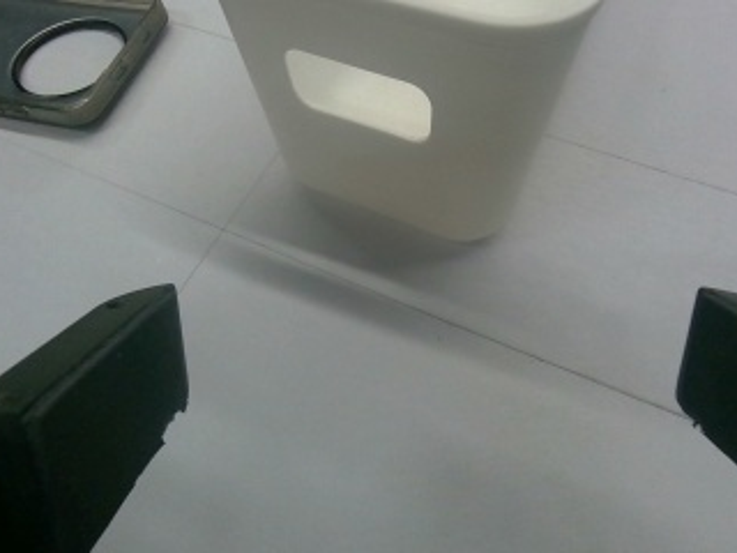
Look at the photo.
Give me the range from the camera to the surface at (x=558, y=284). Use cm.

17.3

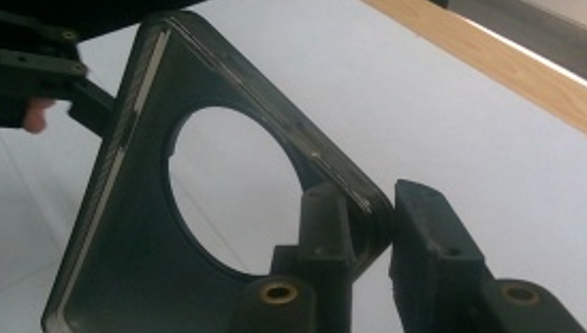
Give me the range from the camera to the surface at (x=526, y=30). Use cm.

167.2

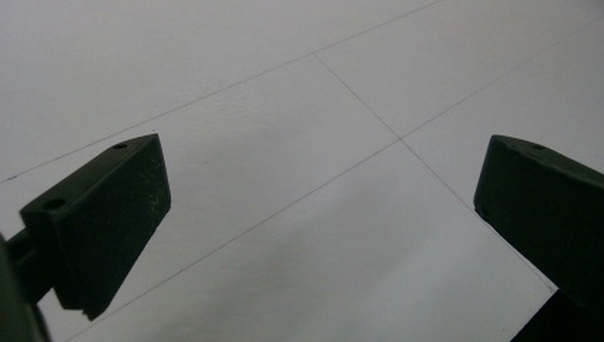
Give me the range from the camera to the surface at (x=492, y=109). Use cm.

21.0

